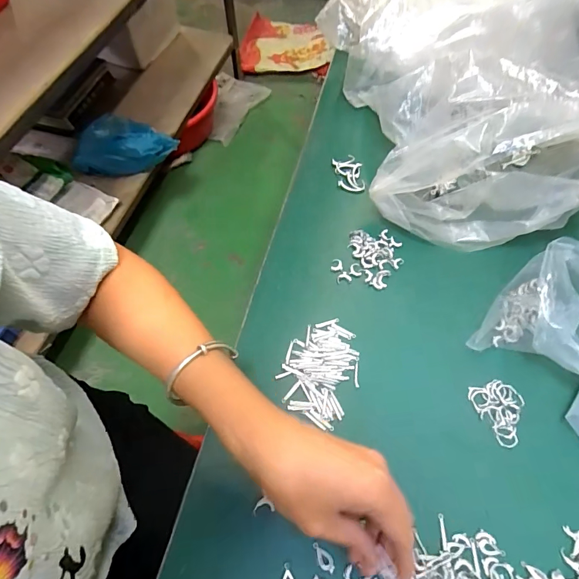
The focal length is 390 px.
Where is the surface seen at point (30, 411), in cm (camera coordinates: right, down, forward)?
(-15.0, 7.1, 22.8)

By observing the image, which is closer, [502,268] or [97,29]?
[502,268]

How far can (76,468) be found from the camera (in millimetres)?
301

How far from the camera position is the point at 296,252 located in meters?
0.416

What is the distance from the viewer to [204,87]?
1.364 metres

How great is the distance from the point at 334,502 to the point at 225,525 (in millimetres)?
112

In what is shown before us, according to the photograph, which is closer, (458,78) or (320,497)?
(320,497)

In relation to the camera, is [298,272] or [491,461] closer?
[491,461]

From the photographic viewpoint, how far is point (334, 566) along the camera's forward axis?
0.282 m

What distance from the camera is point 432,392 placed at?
0.350 metres

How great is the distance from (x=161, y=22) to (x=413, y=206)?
1257 millimetres

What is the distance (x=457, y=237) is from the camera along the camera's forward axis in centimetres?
42.5

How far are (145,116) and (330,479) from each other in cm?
143.4

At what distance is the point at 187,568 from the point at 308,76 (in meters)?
1.692

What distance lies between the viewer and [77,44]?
0.898 metres

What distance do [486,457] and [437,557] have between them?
0.288ft

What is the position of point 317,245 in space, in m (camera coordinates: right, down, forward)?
(0.030, -0.047, 0.420)

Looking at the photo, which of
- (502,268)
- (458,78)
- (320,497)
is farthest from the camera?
(502,268)

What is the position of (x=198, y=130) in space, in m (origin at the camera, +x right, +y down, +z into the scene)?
(-0.339, -0.590, 1.462)

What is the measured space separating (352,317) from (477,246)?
16.5 cm

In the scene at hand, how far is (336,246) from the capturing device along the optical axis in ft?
1.376

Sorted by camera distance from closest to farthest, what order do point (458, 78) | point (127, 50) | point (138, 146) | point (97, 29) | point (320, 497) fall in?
point (320, 497) → point (458, 78) → point (97, 29) → point (138, 146) → point (127, 50)

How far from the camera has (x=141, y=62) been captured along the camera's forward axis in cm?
134.0
